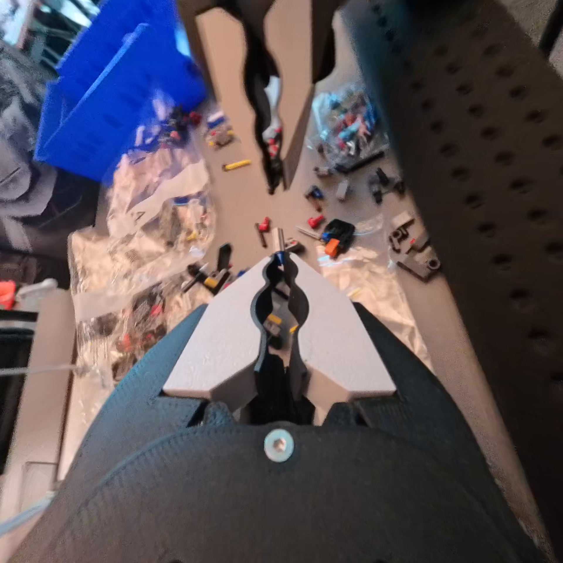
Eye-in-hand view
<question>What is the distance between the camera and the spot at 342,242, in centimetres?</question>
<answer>20.2 cm</answer>
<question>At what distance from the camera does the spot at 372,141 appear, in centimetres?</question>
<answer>21.9 cm</answer>
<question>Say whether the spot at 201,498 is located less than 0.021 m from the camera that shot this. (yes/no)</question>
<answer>no</answer>
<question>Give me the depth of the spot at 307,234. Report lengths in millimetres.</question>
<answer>227 mm</answer>
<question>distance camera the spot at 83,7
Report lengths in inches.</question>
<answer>96.5 in</answer>
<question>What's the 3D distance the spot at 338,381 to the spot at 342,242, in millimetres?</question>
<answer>154 mm</answer>
